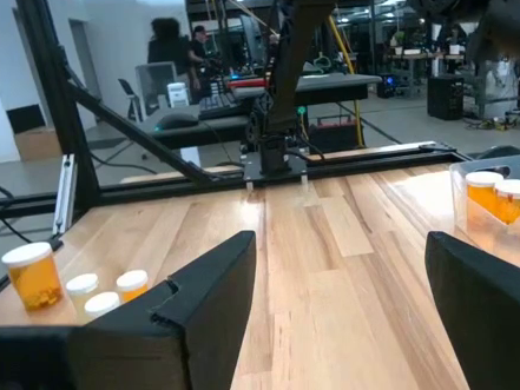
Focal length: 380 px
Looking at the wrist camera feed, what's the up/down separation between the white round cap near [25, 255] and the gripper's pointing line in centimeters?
Down: 16.6cm
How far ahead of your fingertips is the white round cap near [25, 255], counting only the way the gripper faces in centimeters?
Roughly 25.9cm
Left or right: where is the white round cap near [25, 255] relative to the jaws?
Left
